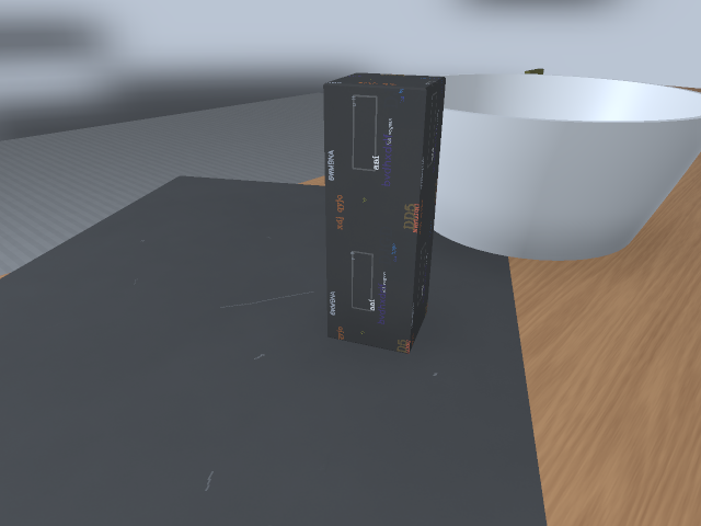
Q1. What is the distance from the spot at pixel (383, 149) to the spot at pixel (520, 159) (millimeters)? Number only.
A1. 123

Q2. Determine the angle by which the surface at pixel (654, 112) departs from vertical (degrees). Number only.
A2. 18

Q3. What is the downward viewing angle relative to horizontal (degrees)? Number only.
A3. 26

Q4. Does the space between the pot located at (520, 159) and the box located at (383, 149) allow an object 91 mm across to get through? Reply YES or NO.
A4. NO

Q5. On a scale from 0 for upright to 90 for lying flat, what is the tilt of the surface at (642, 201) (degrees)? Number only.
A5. 20

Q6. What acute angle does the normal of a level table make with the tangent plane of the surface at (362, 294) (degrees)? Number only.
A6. 0

